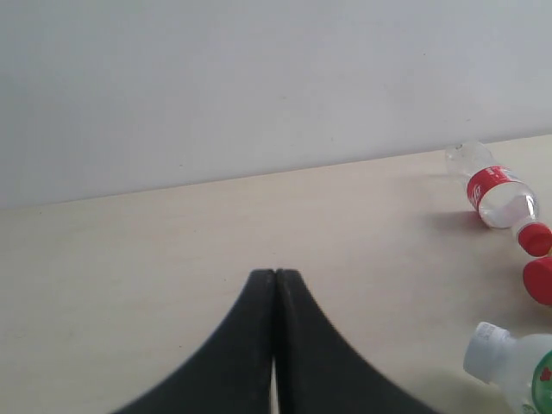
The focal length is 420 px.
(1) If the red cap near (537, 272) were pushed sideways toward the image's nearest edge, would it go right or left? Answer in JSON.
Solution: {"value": "right"}
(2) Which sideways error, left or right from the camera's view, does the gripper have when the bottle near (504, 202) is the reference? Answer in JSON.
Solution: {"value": "left"}
